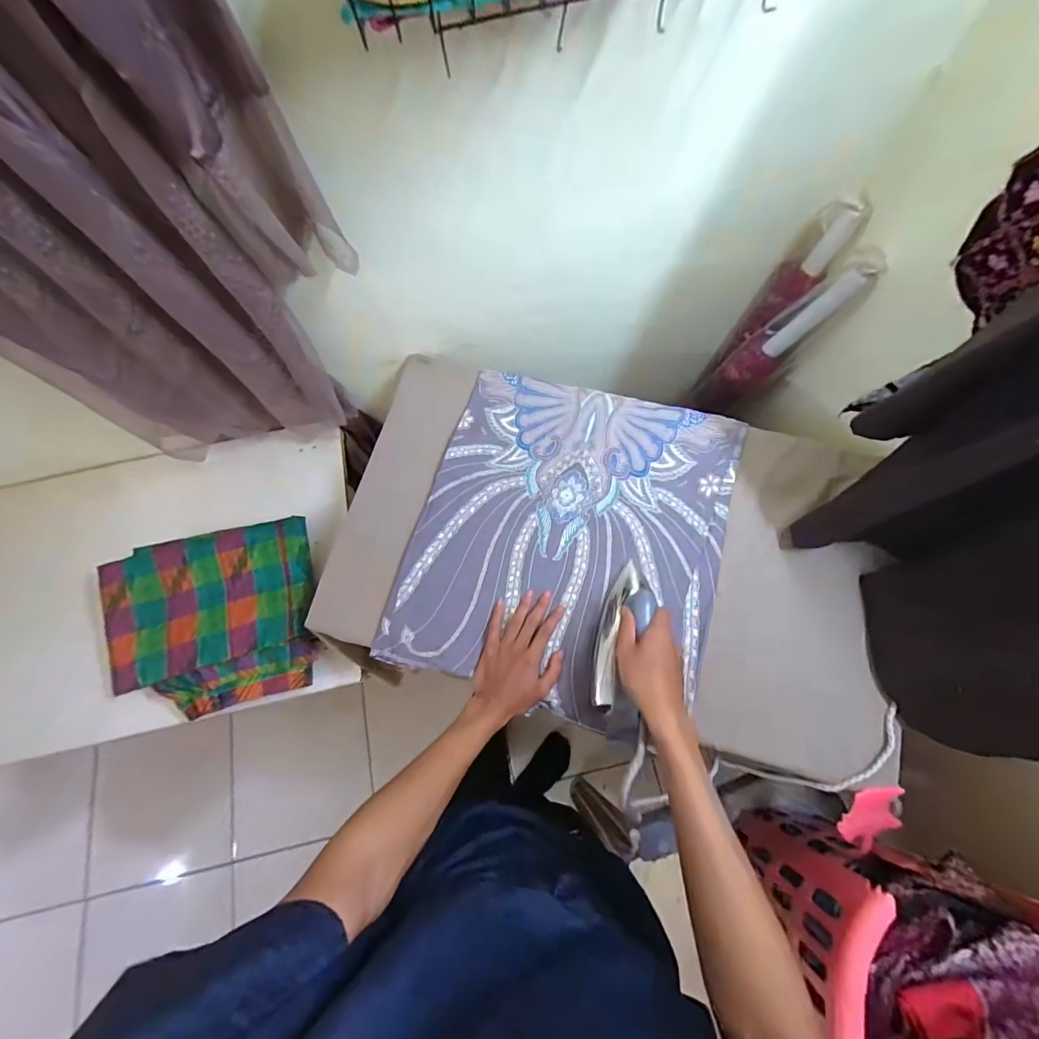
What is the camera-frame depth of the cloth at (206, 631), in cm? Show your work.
Edge pixels: (104, 635), (313, 595)
True size parallel to the image plane: about 33.5 cm
Size in the image = sqrt((313 - 104)^2 + (635 - 595)^2) = 213 px
Focal length: about 460 px
Distance from the camera = focal length * true size / size in the image = 460 * 33.5 / 213 = 72.3 cm
